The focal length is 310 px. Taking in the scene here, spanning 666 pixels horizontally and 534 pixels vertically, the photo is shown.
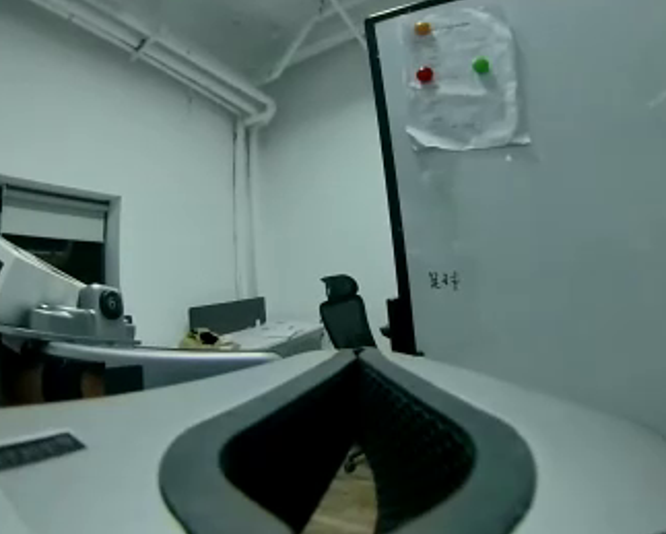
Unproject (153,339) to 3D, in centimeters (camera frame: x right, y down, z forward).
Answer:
(-122.6, 52.7, 205.1)

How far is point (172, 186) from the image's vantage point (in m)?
2.241

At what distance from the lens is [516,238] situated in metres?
0.437

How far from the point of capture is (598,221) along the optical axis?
378 millimetres

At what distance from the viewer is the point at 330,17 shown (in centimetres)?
229.8

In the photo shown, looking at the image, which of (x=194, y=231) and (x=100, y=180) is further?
(x=194, y=231)

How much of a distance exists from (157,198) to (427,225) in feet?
7.344

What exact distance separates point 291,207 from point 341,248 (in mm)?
628

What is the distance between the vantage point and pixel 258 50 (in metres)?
2.613

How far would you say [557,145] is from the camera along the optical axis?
394 mm

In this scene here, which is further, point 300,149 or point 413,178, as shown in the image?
point 300,149

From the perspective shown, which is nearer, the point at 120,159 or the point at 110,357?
the point at 110,357

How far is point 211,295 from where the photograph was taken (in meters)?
2.528

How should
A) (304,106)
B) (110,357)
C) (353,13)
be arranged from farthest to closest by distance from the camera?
(304,106)
(353,13)
(110,357)

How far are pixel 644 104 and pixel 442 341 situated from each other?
1.739 ft

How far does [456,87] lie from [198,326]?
7.383 ft

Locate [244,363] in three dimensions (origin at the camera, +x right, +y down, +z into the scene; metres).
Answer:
(-0.037, 0.041, 0.129)

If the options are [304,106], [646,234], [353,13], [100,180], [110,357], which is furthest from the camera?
[304,106]

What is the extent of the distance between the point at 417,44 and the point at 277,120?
271.4 centimetres

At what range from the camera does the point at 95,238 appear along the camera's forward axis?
1911 millimetres

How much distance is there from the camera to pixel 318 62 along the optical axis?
2670 millimetres

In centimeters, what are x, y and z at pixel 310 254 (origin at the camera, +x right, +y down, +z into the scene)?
(-20.1, -10.5, 275.7)

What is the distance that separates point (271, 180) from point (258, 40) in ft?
4.808
